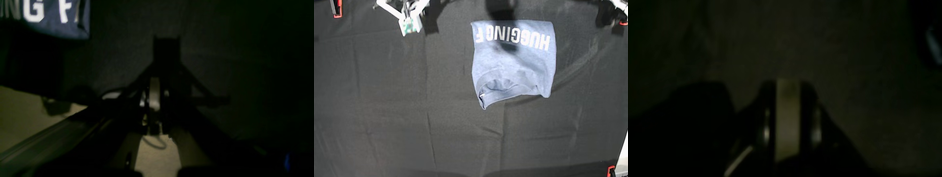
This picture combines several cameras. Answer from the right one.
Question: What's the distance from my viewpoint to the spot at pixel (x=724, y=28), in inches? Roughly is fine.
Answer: 7

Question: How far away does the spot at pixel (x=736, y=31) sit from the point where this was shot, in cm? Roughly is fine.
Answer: 18

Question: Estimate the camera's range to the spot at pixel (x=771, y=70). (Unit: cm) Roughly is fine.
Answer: 19

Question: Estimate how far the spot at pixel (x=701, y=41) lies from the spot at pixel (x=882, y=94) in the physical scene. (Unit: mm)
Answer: 122

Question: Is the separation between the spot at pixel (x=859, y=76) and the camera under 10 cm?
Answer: no

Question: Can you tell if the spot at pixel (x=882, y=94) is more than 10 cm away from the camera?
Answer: yes

